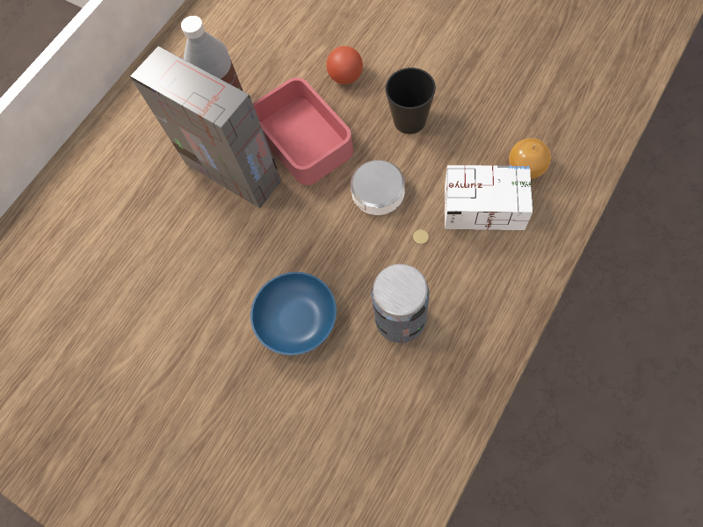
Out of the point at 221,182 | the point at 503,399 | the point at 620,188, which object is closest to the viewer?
the point at 503,399

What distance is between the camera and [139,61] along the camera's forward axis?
1121 mm

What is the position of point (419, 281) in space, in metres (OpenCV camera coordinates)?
(0.087, 0.023, 0.776)

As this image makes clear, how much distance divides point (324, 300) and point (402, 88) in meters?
0.37

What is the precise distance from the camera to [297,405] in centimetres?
86.5

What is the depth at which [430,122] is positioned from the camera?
3.353ft

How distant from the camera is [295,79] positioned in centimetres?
101.5

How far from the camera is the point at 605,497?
55.06 inches

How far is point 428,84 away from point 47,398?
2.465 ft

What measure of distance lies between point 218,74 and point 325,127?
0.20 metres

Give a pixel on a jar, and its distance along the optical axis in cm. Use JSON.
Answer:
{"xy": [400, 302], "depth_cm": 76.8}

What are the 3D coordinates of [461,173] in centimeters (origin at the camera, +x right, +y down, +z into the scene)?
(16.5, -13.5, 91.0)

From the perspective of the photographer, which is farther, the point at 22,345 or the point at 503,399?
the point at 22,345

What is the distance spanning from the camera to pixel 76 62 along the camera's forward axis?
1009 millimetres

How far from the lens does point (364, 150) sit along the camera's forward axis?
1.01m

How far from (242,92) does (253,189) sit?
178mm

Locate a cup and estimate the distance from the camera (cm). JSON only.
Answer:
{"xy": [410, 94], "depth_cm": 100.7}

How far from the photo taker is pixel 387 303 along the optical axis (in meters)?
0.77

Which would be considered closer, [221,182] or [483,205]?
[483,205]
